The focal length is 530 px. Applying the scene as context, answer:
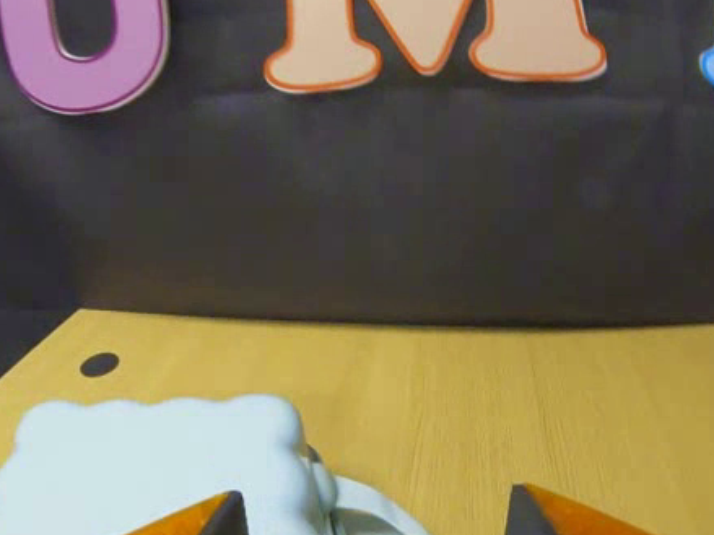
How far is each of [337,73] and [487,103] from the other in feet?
0.509

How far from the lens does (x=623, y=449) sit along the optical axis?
417 millimetres

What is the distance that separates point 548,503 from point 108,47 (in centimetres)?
61.2

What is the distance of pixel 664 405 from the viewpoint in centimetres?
46.4

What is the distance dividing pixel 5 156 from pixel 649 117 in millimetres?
823

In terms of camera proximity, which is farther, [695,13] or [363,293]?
[363,293]

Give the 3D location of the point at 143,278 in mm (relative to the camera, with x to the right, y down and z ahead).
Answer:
(-302, 17, 694)

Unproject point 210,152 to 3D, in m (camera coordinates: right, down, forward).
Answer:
(-0.167, -0.150, 0.563)

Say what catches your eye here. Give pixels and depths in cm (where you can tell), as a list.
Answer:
- small pale-blue suitcase (163,452)
- wooden table (631,420): 45.2 cm

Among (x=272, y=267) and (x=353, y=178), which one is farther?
(x=272, y=267)

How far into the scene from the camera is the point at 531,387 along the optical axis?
0.521 m

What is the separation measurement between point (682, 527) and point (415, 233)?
1.442 feet

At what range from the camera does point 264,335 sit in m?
0.664

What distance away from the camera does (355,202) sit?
573mm

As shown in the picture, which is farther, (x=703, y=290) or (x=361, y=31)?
(x=703, y=290)

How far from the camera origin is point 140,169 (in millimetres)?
590

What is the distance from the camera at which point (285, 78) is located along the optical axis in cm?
50.4

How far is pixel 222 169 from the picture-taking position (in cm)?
57.3
